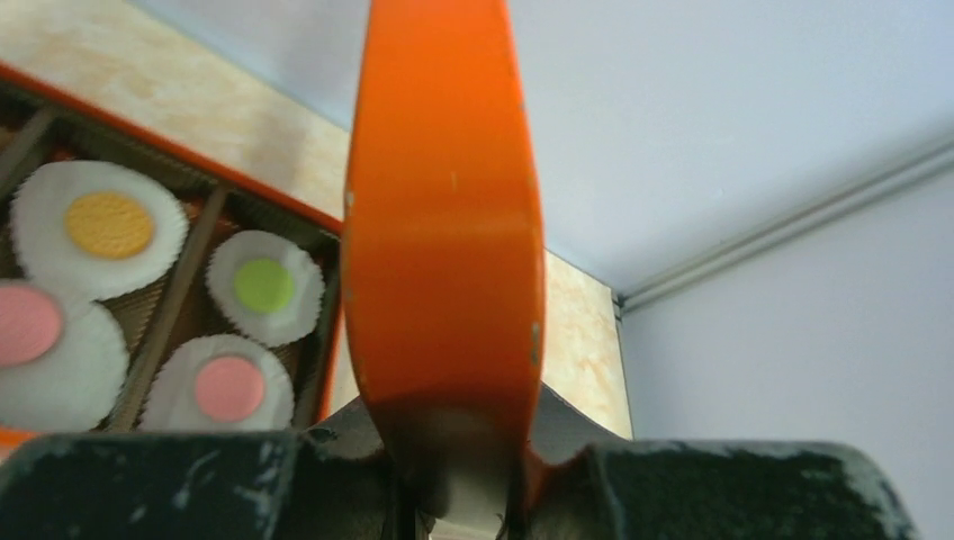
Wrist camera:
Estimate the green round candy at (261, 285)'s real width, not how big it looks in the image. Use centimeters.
4.5 cm

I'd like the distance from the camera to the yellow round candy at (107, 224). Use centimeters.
32.0 cm

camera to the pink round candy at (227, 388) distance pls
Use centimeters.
32.8 cm

